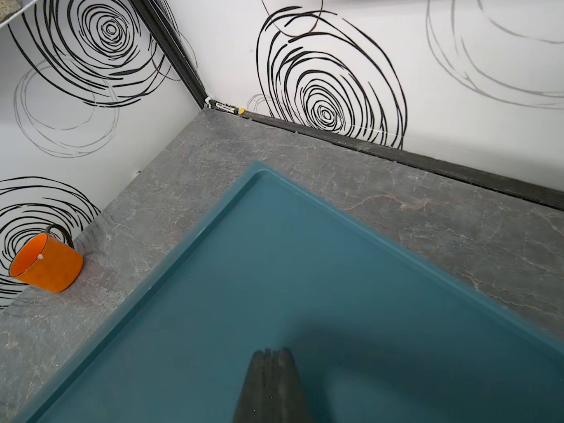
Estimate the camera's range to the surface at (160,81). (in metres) about 0.711 metres
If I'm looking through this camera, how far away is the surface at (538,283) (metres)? about 0.277 metres
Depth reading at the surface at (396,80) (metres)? about 0.377 metres
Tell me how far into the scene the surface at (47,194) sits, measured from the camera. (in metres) about 0.629 metres
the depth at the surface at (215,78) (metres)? about 0.691 metres
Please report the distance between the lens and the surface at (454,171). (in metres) about 0.392 metres
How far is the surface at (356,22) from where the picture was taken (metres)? about 0.356 metres
